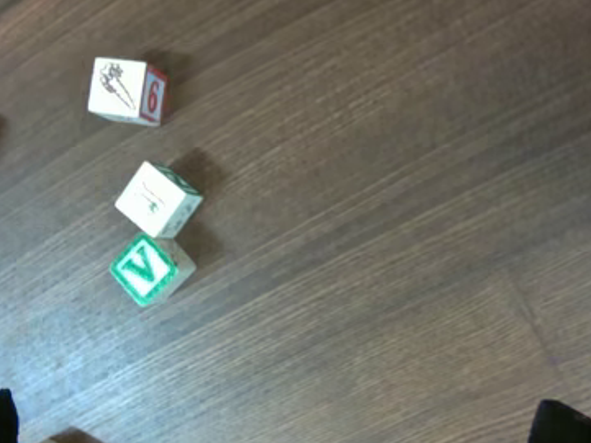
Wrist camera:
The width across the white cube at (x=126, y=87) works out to 0.04 metres.
